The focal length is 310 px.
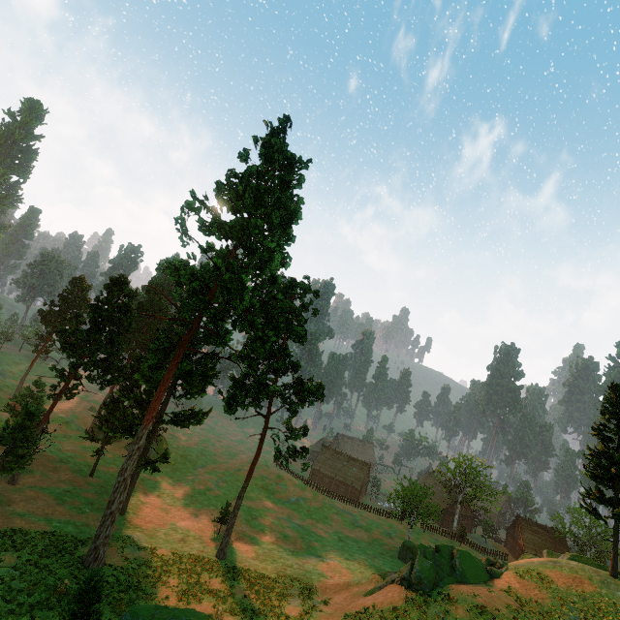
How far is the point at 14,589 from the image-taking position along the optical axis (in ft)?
62.5

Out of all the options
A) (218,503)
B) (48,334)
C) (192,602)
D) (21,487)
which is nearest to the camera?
(192,602)

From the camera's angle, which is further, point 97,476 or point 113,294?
point 97,476

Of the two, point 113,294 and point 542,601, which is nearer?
point 542,601

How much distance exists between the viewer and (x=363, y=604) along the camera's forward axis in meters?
24.2

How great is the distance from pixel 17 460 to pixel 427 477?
81164 mm

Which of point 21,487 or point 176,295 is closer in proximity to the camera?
point 176,295

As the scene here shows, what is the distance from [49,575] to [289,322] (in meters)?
26.1

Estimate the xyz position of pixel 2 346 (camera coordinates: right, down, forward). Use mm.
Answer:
(-73236, 8650, 73812)

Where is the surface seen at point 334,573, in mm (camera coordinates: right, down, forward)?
(2662, 28343, 33406)

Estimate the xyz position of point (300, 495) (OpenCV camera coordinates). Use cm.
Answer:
(-170, 3435, 5741)

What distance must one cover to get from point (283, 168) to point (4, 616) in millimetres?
38454

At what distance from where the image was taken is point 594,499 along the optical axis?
27906mm

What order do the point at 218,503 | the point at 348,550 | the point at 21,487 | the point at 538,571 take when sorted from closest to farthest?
the point at 538,571
the point at 21,487
the point at 348,550
the point at 218,503

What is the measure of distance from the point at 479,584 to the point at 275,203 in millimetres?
36601

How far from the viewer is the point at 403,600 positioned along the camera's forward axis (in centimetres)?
2277

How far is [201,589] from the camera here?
2483cm

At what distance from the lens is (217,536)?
119ft

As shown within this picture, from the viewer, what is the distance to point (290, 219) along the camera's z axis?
29.6 meters

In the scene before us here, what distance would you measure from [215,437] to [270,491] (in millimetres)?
27873

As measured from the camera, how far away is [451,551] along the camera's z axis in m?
27.2

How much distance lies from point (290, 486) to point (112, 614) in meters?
43.2

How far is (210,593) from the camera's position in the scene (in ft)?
80.6
